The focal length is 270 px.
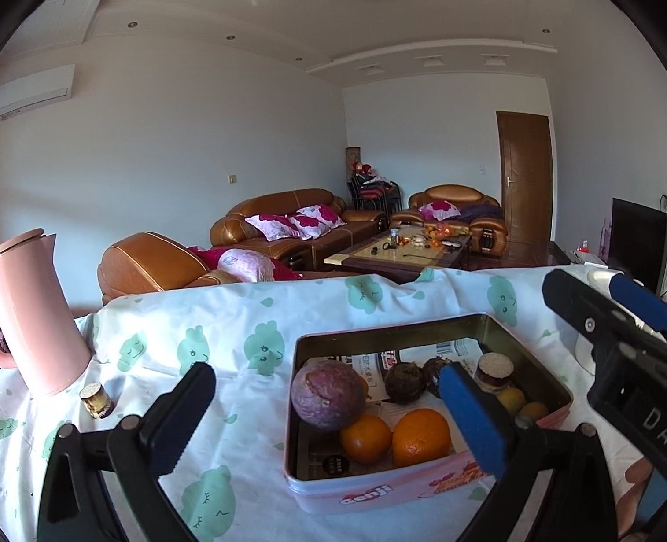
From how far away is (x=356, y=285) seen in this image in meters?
0.31

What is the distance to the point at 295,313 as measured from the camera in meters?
0.29

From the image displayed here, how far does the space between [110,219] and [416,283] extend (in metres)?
2.38

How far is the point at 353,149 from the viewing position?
446.5 cm

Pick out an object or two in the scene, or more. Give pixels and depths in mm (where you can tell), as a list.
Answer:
- small cork-lidded jar (97, 398)
- pink tin box (422, 484): 112 mm
- pink kettle (31, 312)
- purple passion fruit (328, 394): 148 mm

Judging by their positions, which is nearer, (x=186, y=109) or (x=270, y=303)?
(x=270, y=303)

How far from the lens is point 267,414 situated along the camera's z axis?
0.679 ft

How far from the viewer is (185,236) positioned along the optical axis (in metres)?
2.30

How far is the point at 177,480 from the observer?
0.427ft

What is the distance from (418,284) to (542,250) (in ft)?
14.15

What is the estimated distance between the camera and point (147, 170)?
1853mm

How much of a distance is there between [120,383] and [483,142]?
463.8cm

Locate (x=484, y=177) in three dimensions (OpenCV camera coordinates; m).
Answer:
(2.354, -1.490, 3.571)

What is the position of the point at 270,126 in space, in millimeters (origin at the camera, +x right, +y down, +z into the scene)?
(-786, -1864, 3027)

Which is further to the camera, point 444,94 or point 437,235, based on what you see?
point 444,94

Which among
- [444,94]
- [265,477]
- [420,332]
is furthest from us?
[444,94]

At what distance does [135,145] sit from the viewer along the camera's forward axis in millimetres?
1701

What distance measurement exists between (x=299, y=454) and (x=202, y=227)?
268.9 cm
